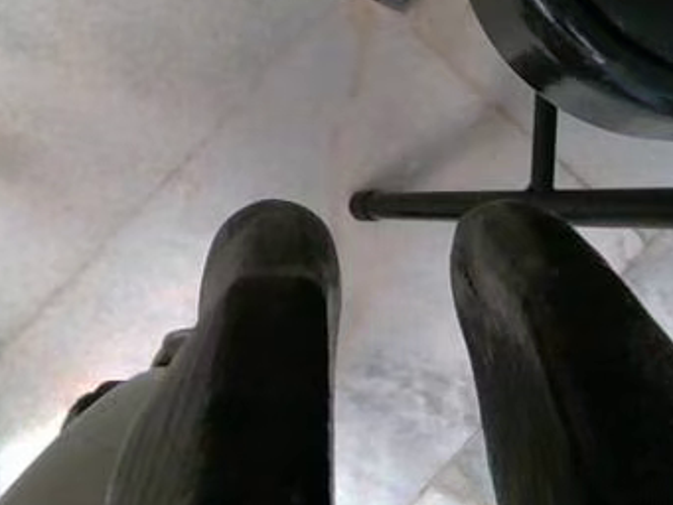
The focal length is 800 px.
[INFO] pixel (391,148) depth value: 64.1 cm
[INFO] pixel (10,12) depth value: 62.4 cm
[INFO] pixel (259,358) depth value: 6.8 cm
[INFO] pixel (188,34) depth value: 62.9 cm
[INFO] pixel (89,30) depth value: 62.6 cm
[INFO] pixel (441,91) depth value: 63.9 cm
